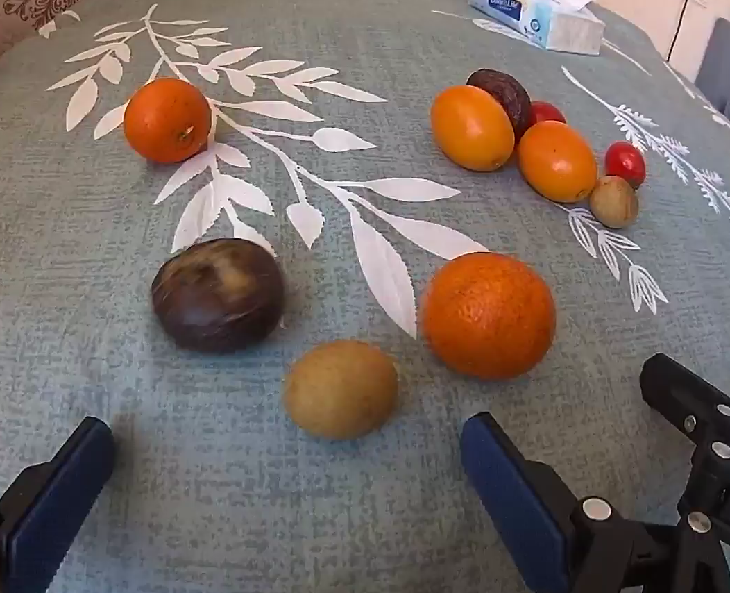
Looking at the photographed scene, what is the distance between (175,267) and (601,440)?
143 millimetres

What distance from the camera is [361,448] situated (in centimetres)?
11.0

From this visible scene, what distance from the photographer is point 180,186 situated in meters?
0.161

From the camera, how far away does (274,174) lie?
0.560 feet

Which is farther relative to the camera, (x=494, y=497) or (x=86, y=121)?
(x=86, y=121)

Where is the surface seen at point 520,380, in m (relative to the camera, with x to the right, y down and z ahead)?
(0.050, 0.026, 0.129)

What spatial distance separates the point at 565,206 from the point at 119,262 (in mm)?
197

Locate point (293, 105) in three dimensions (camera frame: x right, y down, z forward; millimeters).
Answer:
(-34, -99, 205)

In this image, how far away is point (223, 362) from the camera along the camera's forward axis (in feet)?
0.387

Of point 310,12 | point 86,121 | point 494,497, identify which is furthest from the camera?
point 310,12

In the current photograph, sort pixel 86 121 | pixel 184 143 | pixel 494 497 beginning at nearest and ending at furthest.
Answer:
1. pixel 494 497
2. pixel 184 143
3. pixel 86 121

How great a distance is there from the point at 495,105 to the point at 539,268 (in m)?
0.075

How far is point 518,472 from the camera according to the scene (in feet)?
0.267

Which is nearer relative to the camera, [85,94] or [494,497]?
[494,497]

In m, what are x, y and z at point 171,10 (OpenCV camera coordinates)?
(-0.160, -0.260, 0.291)

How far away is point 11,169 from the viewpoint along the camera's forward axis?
149 mm

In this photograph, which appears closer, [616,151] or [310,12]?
[616,151]

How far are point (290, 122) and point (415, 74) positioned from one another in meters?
0.102

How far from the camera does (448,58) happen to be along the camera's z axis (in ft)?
0.872

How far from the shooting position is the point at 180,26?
260 mm

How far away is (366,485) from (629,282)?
14.3cm

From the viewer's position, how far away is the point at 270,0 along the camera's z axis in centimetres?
31.0
